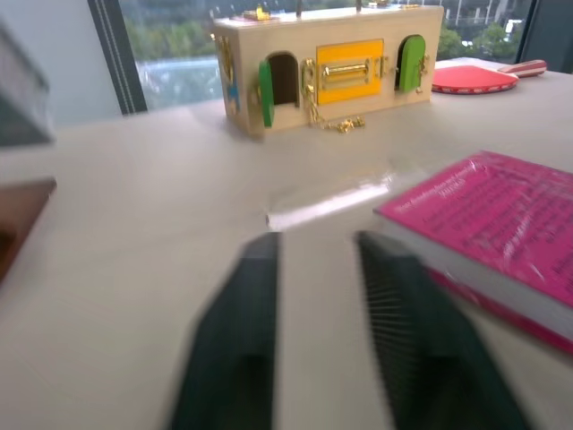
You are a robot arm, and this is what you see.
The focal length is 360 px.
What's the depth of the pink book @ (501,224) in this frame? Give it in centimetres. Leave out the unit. 22.2
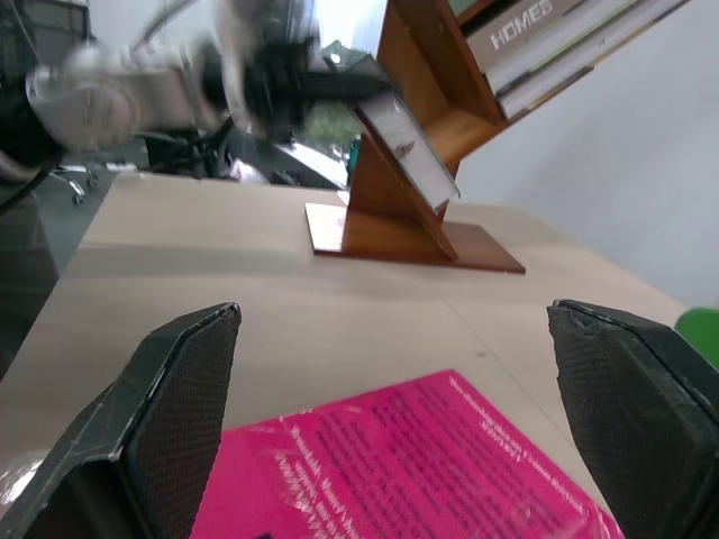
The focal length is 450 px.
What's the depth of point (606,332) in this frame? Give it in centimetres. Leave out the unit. 7.5
